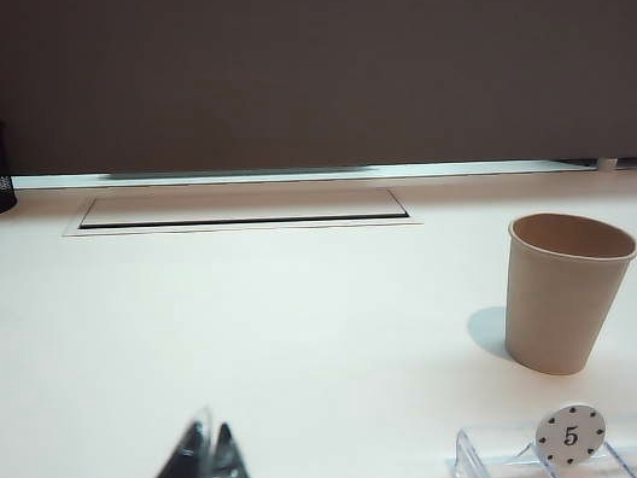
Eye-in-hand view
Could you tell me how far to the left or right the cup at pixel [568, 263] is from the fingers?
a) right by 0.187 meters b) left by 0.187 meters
a)

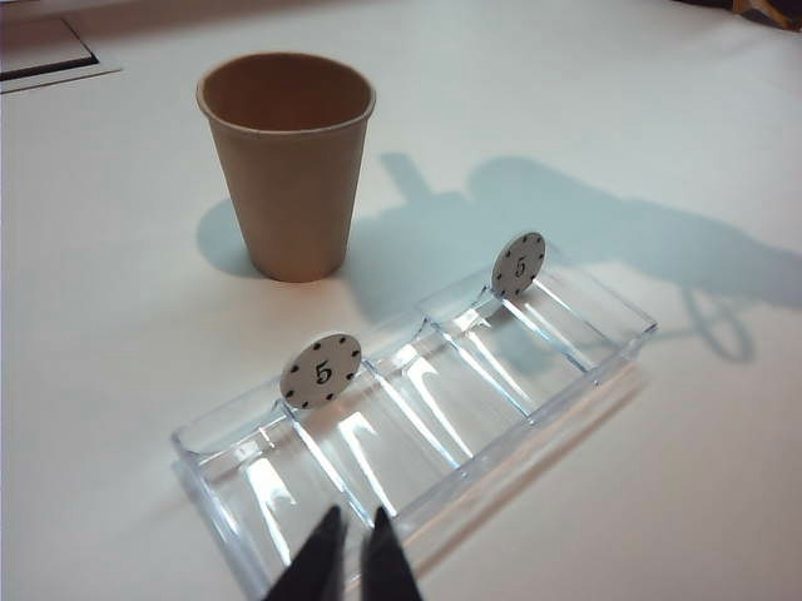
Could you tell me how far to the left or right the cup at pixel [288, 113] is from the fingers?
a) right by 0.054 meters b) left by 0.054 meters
b)

